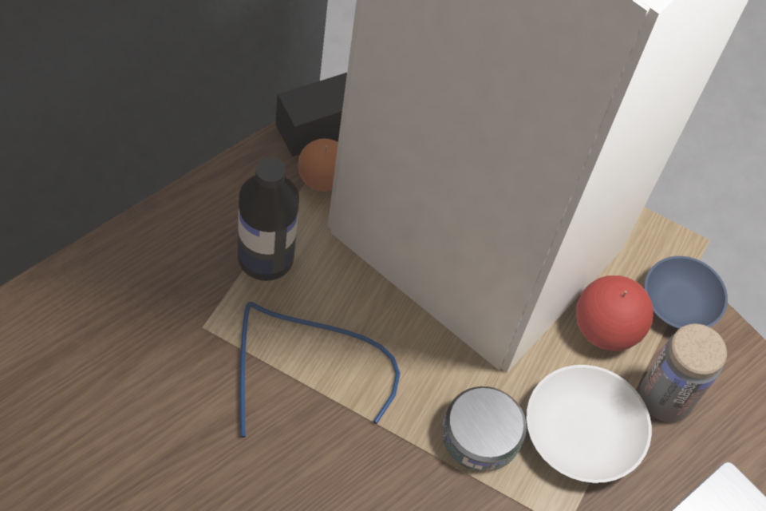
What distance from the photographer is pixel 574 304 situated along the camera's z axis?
59.86 inches

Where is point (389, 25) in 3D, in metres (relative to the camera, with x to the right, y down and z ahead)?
(0.006, -0.202, 1.187)

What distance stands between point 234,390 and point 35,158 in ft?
1.643

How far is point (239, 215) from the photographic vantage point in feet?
4.646

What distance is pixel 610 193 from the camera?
1.265 meters

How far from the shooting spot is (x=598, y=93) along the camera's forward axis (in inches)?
41.43

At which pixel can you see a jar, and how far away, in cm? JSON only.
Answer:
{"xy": [683, 372], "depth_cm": 136.5}

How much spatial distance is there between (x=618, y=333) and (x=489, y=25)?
1.546 feet

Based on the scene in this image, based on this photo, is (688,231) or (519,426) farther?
(688,231)

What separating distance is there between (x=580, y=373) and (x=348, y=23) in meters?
1.382

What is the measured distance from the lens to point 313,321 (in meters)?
1.476

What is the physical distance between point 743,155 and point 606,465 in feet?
4.408

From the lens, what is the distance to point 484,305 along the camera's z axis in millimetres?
1397

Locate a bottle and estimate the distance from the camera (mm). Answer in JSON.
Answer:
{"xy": [267, 222], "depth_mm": 1390}

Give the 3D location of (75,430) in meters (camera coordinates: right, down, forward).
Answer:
(-0.316, 0.180, 1.388)

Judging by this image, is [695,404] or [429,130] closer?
[429,130]

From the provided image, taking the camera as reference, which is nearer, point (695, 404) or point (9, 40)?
point (695, 404)

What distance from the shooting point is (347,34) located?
266.0 centimetres

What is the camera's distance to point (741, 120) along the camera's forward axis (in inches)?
104.42
